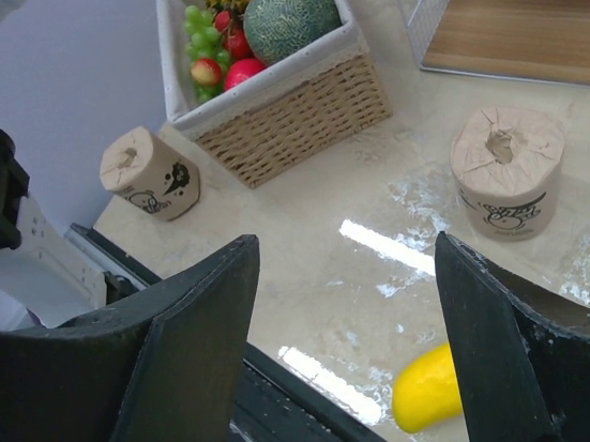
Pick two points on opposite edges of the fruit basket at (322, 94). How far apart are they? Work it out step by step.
Actual size ~ 25.0 cm
Opposite edges: (165, 93), (349, 7)
Size in pixels = sqrt((349 - 165)**2 + (93 - 7)**2) = 203 px
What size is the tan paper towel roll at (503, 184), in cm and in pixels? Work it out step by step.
Actual size ~ 14.2 cm
Opposite edges: (497, 238), (512, 109)
Size in pixels = sqrt((512 - 497)**2 + (238 - 109)**2) = 130 px
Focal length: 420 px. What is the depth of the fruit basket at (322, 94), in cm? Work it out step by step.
Depth = focal length * actual size / size in pixels = 420 * 25.0 / 203 = 51.7 cm
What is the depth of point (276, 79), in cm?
48.1
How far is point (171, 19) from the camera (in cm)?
61.7
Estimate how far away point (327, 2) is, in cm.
49.7
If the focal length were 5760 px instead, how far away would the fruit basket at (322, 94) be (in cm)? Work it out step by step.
Depth = focal length * actual size / size in pixels = 5760 * 25.0 / 203 = 709.4 cm
